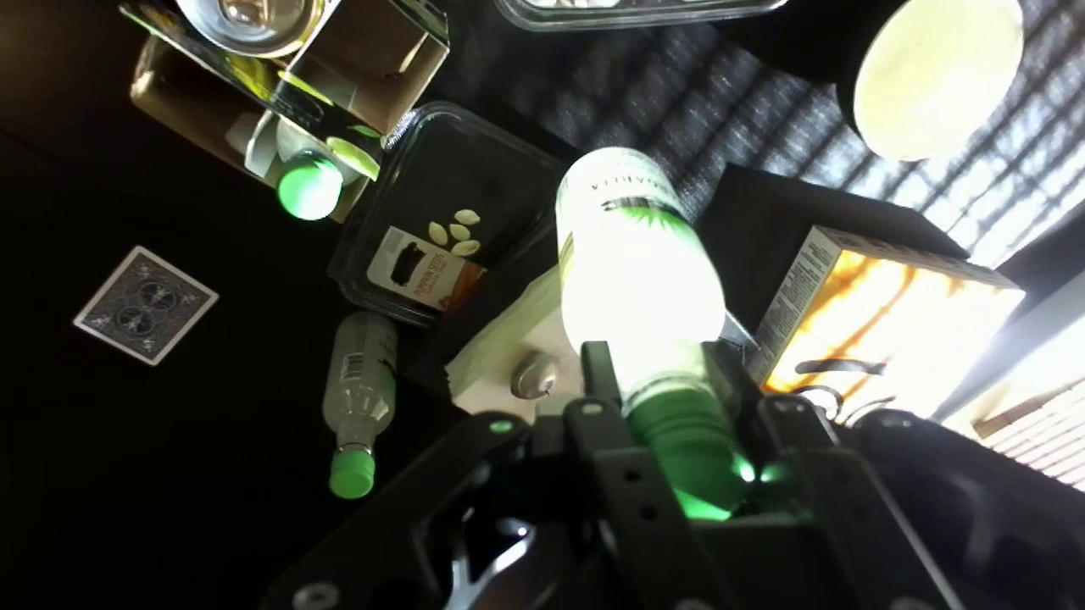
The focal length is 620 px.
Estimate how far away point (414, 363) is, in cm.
51.1
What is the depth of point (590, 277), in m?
0.175
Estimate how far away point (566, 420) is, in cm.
12.3
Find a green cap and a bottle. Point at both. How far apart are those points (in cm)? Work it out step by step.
Green cap: pixel (352, 463), depth ≈ 38.5 cm
Bottle: pixel (359, 392), depth ≈ 43.7 cm
Difference across the image ≈ 3.8 cm
Depth difference = 43.7 − 38.5 = 5.2 cm
Straight-line distance = √(difference across the image² + depth difference²) = √(3.8² + 5.2²) = 6.4 cm
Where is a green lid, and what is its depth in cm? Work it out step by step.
Pixel: (680, 426)
Edges: (658, 394), (737, 503)
Size in the image = √((737 − 658)² + (503 − 394)²) = 135 px
Actual size ≈ 2.8 cm
Distance from the camera = focal length × actual size / size in the image = 620 × 2.8 / 135 = 12.9 cm
